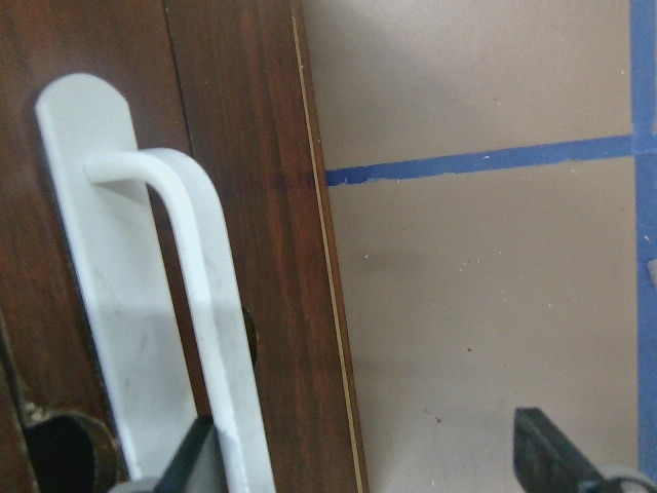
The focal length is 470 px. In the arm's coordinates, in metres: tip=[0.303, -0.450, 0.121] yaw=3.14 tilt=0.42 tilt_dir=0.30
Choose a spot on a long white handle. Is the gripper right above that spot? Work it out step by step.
Long white handle: at (200, 298)
Where the gripper would land: (436, 305)
Gap right in the image ~ -0.031 m
Gap up in the image ~ 0.053 m
Image right, in the arm's axes = (cos(yaw), sin(yaw)) = (cos(3.14), sin(3.14)) = (-1.000, 0.002)
Image up, in the arm's axes = (-sin(yaw), cos(yaw)) = (-0.002, -1.000)
Move = gap right * image right + gap up * image up = -0.031 * (-1.000, 0.002) + 0.053 * (-0.002, -1.000) = (0.031, -0.053) m
Target = tip + move = (0.303, -0.450) + (0.031, -0.053) = (0.334, -0.503) m
Length of the move = sqrt(0.031**2 + (-0.053)**2) = 0.061 m
Lined up (within 0.02 m)? 0.061 >= 0.02, so no
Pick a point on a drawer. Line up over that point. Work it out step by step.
Drawer: at (237, 154)
Where the gripper would land: (436, 305)
Gap right in the image ~ -0.070 m
Gap up in the image ~ 0.088 m
Image right, in the arm's axes = (cos(yaw), sin(yaw)) = (cos(3.14), sin(3.14)) = (-1.000, 0.002)
Image up, in the arm's axes = (-sin(yaw), cos(yaw)) = (-0.002, -1.000)
Move = gap right * image right + gap up * image up = -0.070 * (-1.000, 0.002) + 0.088 * (-0.002, -1.000) = (0.070, -0.088) m
Target = tip + move = (0.303, -0.450) + (0.070, -0.088) = (0.373, -0.538) m
Length of the move = sqrt(0.070**2 + (-0.088)**2) = 0.112 m
Already lined up (within 0.02 m)? 0.112 >= 0.02, so no
